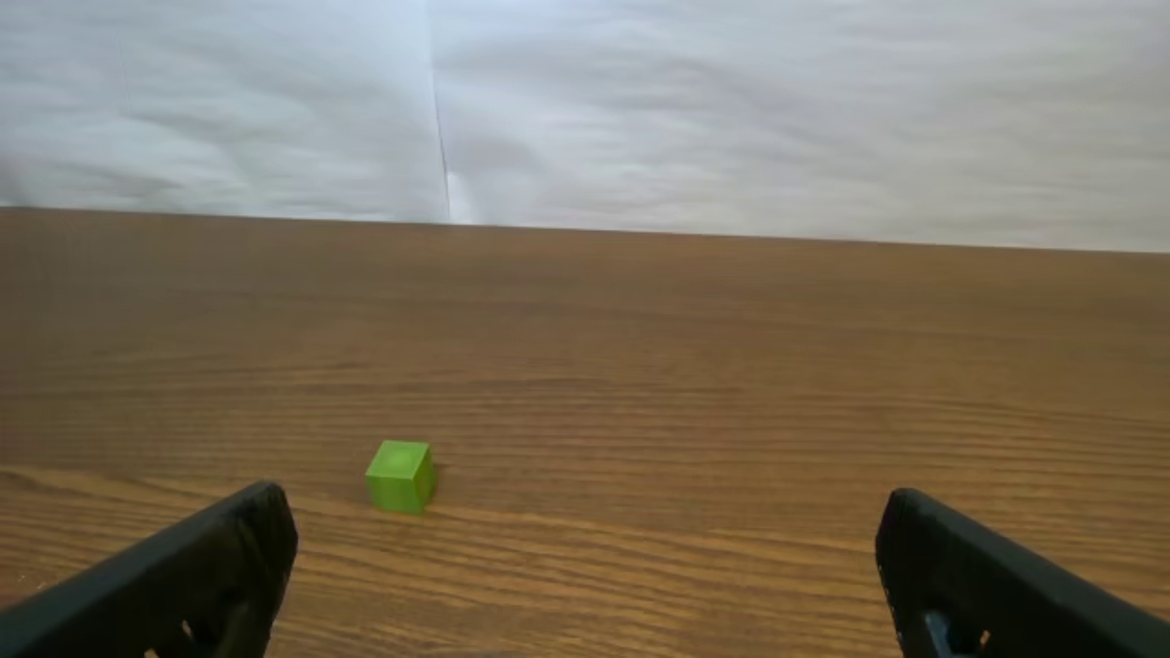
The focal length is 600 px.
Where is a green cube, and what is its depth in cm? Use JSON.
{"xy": [399, 474], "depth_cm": 30.4}
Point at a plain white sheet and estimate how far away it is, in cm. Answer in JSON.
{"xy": [209, 106], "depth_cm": 62.9}
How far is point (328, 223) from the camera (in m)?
0.67
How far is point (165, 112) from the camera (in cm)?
63.9
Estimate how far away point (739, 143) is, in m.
0.58
